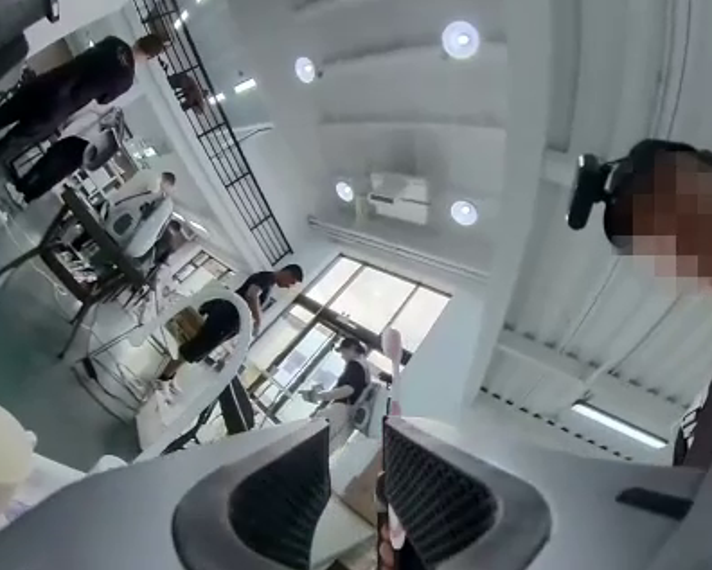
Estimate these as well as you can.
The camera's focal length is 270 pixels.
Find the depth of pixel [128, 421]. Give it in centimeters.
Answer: 114.0
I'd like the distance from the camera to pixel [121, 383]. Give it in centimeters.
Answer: 138.0
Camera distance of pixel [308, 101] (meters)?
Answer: 6.161
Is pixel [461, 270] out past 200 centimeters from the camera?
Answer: Yes.
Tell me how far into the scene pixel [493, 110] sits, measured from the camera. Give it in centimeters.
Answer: 389.9
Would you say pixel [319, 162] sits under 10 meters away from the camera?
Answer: Yes.
